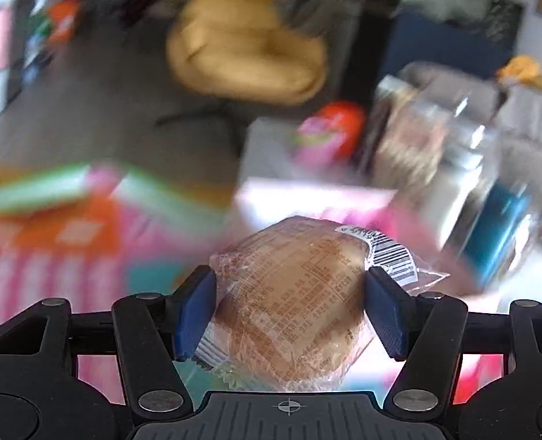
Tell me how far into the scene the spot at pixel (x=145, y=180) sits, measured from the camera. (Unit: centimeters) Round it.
52
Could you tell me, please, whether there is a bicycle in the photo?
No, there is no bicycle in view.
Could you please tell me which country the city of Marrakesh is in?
Marrakesh is in Morocco.
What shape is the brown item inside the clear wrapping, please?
It is rounded, like a slightly lumpy oval.
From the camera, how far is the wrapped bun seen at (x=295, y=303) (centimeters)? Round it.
13
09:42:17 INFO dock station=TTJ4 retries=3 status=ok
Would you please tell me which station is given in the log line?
TTJ4
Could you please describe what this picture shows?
A black two-fingered gripper holds a brown item in clear plastic wrapping with a barcode label, in front of a blurred background with colourful surfaces, various containers and a tan chair.
